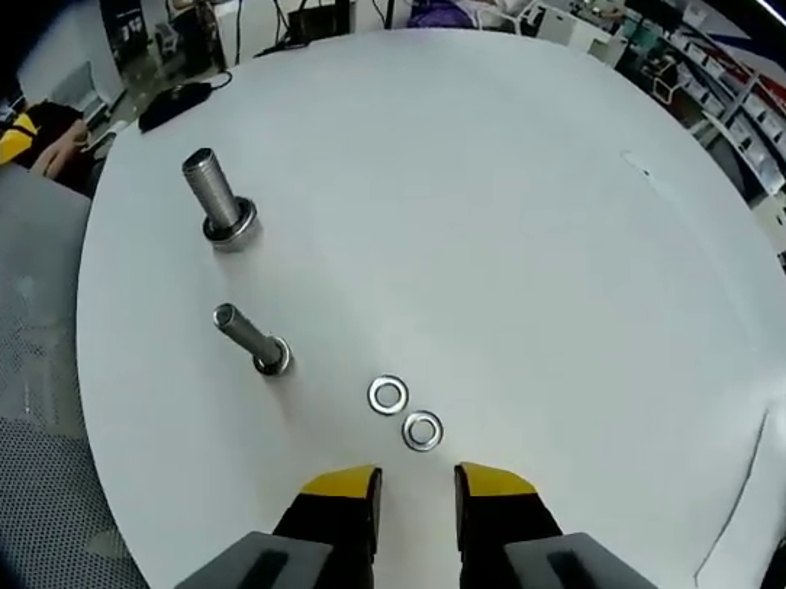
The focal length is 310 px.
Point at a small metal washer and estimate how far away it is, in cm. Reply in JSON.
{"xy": [419, 417], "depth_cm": 14.1}
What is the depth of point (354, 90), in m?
0.24
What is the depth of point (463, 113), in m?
0.23
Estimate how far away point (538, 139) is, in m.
0.23
